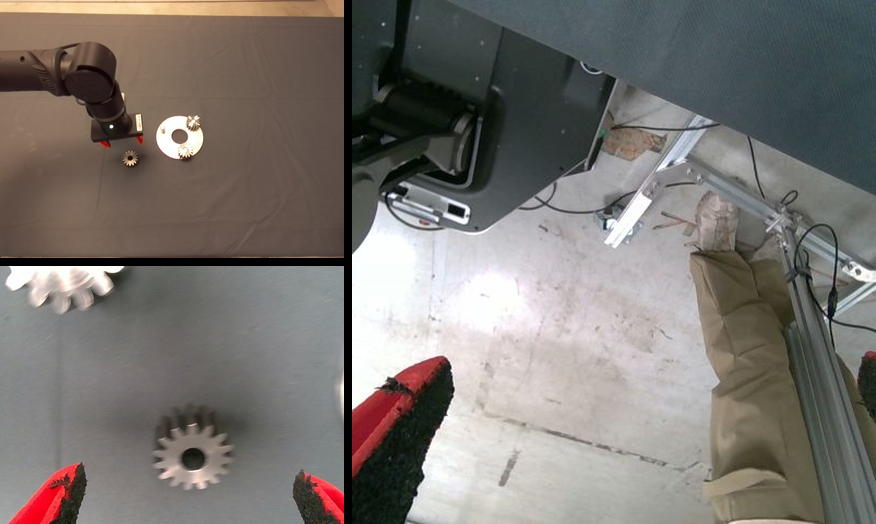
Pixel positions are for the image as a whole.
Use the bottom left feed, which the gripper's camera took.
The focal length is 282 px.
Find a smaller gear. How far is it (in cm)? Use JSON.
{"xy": [192, 456], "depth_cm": 15.6}
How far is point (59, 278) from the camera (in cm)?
10.6
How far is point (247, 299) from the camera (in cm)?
13.8
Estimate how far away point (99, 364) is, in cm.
15.3
